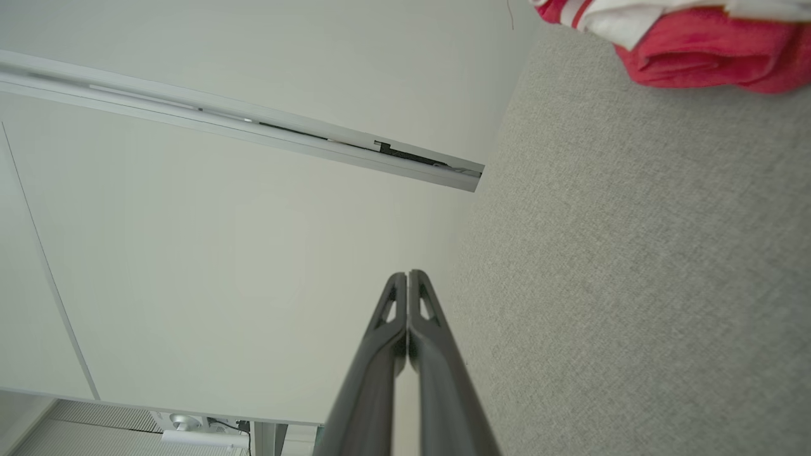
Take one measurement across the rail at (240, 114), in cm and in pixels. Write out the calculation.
True span ≈ 7.0 cm
Edge pixels: (236, 137), (243, 102)
Span in the image = √((243 − 236)² + (137 − 102)²) = 36 px
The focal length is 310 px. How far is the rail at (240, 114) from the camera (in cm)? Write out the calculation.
Depth = focal length × true span / span in the image = 310 × 7.0 / 36 = 60.3 cm
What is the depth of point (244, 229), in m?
0.72
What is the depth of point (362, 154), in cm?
66.6
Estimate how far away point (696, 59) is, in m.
0.13
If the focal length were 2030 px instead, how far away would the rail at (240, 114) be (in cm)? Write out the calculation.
Depth = focal length × true span / span in the image = 2030 × 7.0 / 36 = 394.7 cm
